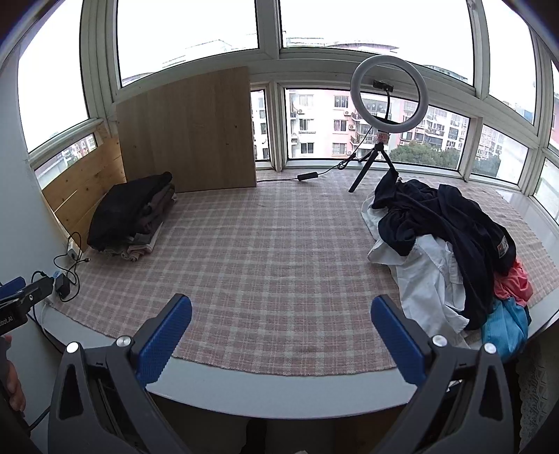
(1) please estimate depth for pixel x=126, y=252
[millimetres]
Solution: roughly 467mm
(2) Okay, how far behind pixel x=368, y=307 does pixel x=246, y=116 sit? [millimetres]
Solution: roughly 238mm
(3) Give me the depth of pixel x=198, y=219. [millimetres]
Solution: roughly 599mm
(4) Pixel x=234, y=247 vs pixel x=400, y=398: how much deeper into the scene is the first? [millimetres]
Solution: roughly 279mm
(5) Pixel x=131, y=93 — depth? [millimetres]
Solution: roughly 542mm
(6) how far pixel x=400, y=398 from pixel x=198, y=219
[millimetres]
Solution: roughly 644mm
